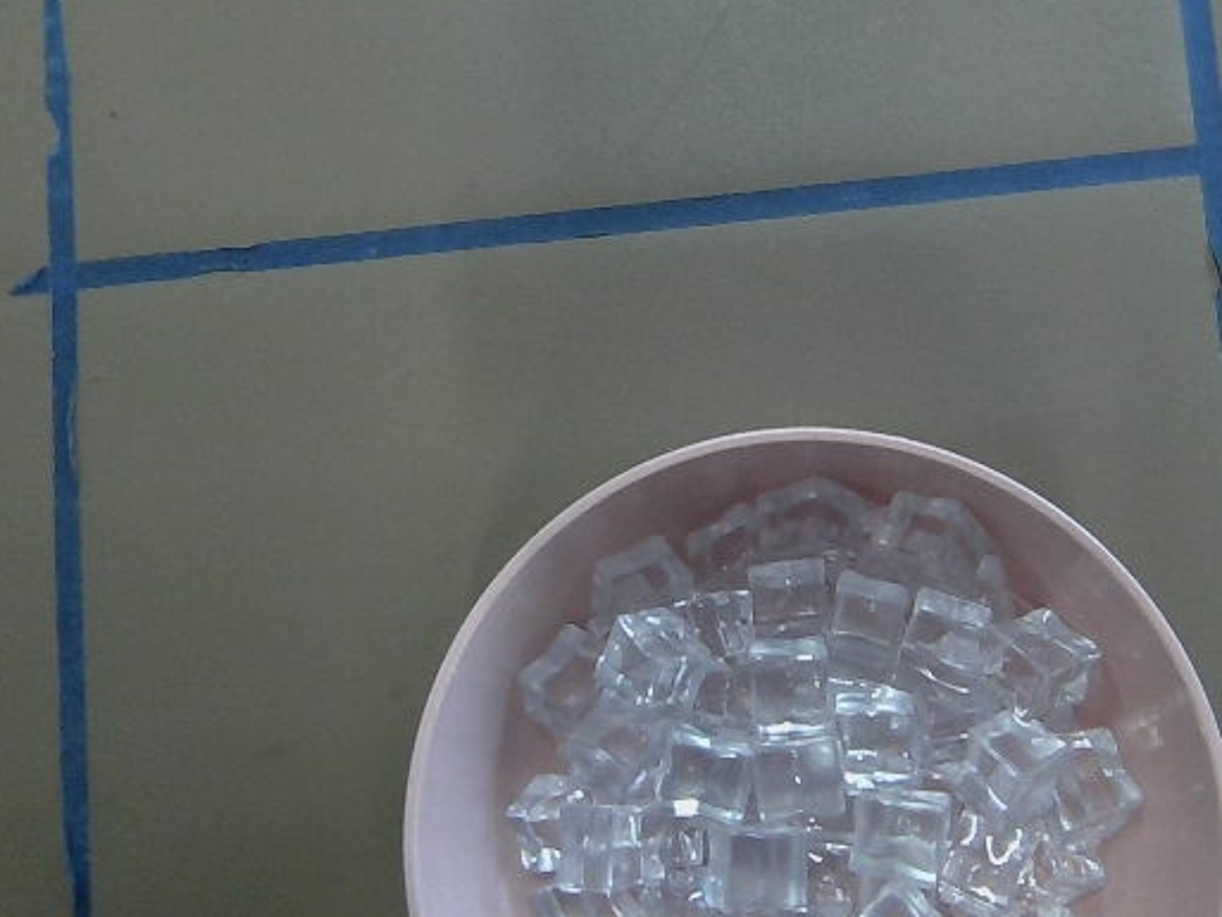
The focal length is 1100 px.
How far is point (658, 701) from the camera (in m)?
0.31
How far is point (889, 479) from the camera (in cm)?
30.1
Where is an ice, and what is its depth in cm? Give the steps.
Location: (877, 718)
Edges: (873, 686), (887, 785)
Size in pixels = √((887 − 873)² + (785 − 686)²) = 100 px
Physical size ≈ 2.8 cm
Depth = focal length × physical size / size in pixels = 1100 × 2.8 / 100 = 30.8 cm
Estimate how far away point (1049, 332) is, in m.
0.37
